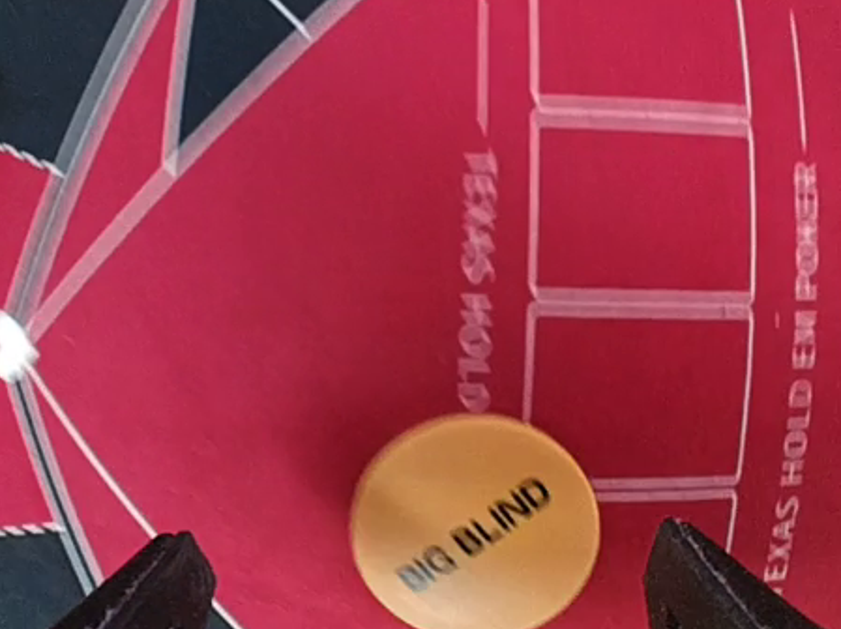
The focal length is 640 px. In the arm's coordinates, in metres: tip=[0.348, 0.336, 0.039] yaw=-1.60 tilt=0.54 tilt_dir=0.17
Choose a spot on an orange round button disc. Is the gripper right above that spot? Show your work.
Orange round button disc: pixel (476, 515)
Spot straight below the gripper: (437, 521)
Error right in the image ≈ 0.007 m
Error up in the image ≈ 0.001 m
Image right, in the arm's axes = (cos(yaw), sin(yaw)) = (cos(-1.60), sin(-1.60)) = (-0.029, -1.000)
Image up, in the arm's axes = (-sin(yaw), cos(yaw)) = (1.000, -0.029)
Move = error right × image right + error up × image up = 0.007 × (-0.029, -1.000) + 0.001 × (1.000, -0.029) = (0.001, -0.007) m
Target = tip + move = (0.348, 0.336) + (0.001, -0.007) = (0.349, 0.329) m
Distance to move = √(0.001² + (-0.007)²) = 0.007 m
Lined up (within 0.02 m)? 0.007 < 0.02, so yes
